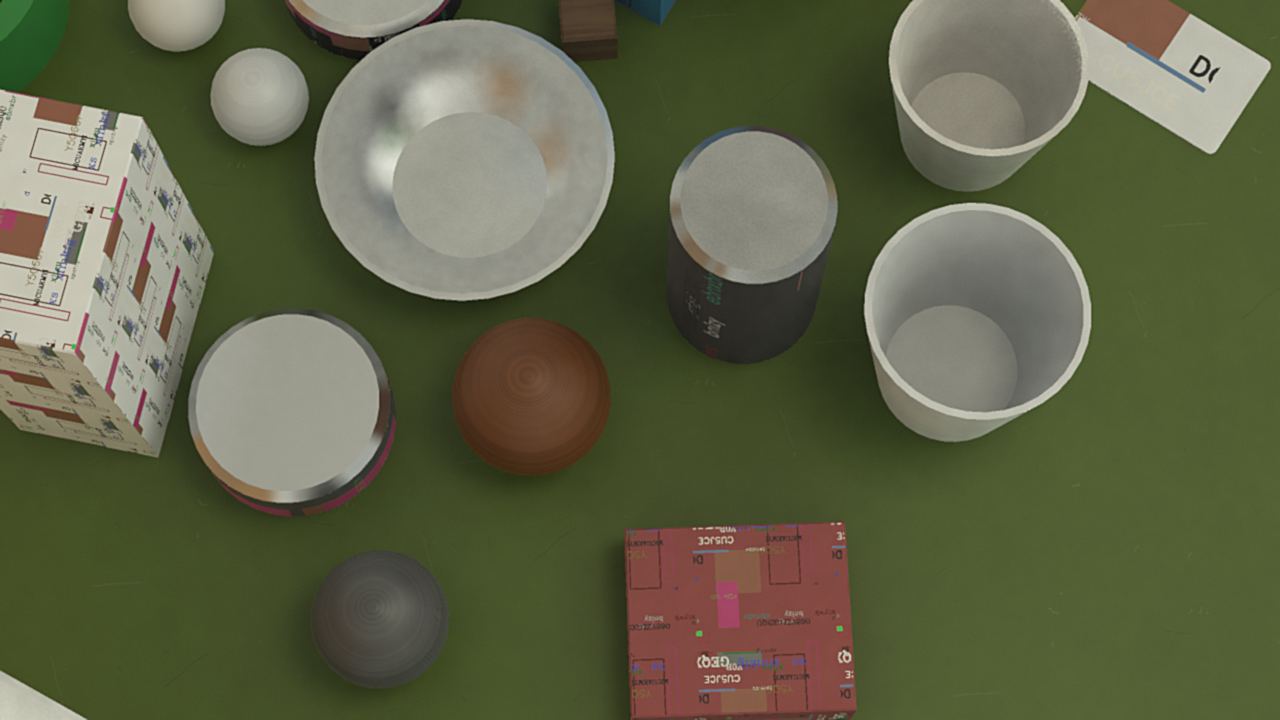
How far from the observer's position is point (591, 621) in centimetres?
101.8

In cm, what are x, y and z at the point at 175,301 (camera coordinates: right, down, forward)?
(-19.6, -2.5, 101.3)

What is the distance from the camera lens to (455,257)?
1.058 m

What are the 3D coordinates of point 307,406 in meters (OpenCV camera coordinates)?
(-0.139, 0.020, 1.008)

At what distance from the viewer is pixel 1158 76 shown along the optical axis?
3.564 ft

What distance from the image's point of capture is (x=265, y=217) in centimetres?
106.8

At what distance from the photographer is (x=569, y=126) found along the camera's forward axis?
106.2 cm

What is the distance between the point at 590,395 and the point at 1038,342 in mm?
192

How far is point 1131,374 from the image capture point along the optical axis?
1048 mm

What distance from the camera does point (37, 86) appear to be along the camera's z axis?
108.5 centimetres

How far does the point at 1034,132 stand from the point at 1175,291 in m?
0.094

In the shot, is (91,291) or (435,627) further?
(435,627)

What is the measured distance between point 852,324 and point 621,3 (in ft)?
0.599

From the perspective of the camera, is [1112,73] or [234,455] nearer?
[234,455]

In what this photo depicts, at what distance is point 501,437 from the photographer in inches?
38.73

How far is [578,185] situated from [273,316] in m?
0.146

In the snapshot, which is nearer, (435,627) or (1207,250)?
(435,627)
